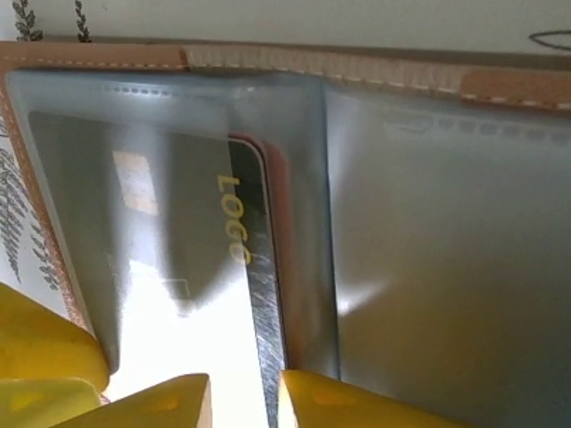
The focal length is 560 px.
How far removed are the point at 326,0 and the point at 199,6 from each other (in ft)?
0.073

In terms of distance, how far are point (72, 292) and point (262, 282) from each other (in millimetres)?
63

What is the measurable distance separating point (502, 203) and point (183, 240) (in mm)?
51

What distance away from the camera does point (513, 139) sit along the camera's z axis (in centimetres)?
6.1

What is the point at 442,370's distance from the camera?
0.081 metres

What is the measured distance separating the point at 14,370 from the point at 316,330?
0.261 feet

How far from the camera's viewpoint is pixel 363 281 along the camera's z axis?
0.081 m

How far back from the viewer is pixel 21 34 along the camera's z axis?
0.369 ft

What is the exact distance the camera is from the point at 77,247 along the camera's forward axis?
0.116 m

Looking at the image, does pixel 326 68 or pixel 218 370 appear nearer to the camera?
pixel 326 68

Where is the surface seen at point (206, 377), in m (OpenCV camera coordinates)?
(-0.013, 0.026, 0.088)

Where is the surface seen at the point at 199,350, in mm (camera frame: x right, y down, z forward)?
(-17, 26, 107)

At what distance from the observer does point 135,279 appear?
0.108 m

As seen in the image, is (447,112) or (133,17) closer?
(447,112)

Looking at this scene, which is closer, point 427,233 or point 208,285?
point 427,233

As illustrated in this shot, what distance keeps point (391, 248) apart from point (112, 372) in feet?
0.290

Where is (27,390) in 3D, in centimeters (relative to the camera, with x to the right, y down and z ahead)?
(-5.0, 3.4, 10.4)

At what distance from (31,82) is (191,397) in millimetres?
64

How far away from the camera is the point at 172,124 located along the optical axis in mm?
82

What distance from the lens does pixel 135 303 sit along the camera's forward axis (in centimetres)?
11.2

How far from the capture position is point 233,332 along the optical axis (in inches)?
3.85
